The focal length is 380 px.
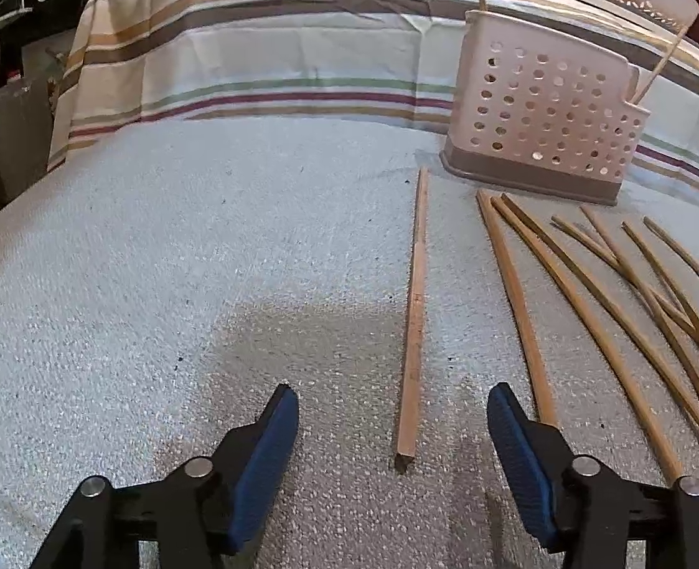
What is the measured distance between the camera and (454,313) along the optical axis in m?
0.176

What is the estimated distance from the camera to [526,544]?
0.094 m

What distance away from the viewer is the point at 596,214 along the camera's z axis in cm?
28.3

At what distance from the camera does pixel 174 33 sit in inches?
17.24

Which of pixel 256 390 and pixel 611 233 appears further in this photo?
pixel 611 233

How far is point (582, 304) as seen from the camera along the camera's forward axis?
0.179 meters

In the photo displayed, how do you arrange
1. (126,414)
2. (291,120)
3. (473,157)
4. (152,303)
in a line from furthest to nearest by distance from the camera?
1. (291,120)
2. (473,157)
3. (152,303)
4. (126,414)

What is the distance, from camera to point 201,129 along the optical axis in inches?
14.87

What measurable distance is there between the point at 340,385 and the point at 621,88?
0.319 m

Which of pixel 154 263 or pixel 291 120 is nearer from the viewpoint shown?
pixel 154 263

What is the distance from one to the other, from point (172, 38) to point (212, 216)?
0.426 meters

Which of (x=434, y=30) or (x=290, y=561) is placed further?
(x=434, y=30)

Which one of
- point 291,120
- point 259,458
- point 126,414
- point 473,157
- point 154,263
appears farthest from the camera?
point 291,120

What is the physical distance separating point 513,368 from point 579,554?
0.110m

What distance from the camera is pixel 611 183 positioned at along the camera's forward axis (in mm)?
294

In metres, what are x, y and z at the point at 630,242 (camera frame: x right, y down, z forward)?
(0.224, -0.036, 0.247)

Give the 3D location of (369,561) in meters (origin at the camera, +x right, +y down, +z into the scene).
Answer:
(0.004, 0.082, 0.093)

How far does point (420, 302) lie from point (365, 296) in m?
0.026

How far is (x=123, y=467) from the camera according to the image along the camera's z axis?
4.22 inches

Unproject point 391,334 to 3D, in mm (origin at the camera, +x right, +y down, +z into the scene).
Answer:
(18, 21, 164)

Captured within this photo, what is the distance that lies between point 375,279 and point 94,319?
14.5cm

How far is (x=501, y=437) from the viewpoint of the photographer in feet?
0.320

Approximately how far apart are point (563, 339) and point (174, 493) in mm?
173
